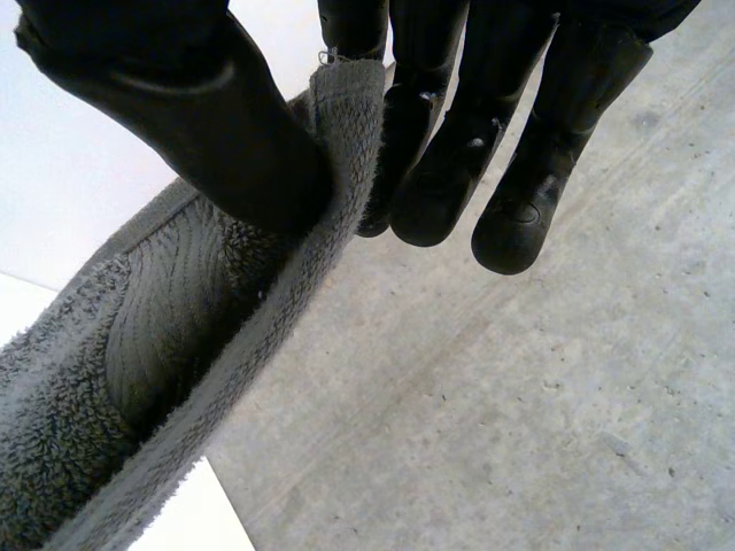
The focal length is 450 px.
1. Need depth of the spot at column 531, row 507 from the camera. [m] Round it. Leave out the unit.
0.68
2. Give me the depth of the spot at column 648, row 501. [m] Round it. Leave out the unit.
0.63
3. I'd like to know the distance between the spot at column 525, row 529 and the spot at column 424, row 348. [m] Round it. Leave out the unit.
0.32
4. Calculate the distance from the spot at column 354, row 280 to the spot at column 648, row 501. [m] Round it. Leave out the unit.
0.59
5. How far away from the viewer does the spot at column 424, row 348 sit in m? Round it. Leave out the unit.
0.82
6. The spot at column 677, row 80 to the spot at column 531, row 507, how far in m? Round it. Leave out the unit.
0.80
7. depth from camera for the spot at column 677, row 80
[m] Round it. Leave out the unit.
0.84
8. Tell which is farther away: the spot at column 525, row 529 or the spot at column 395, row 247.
spot at column 395, row 247
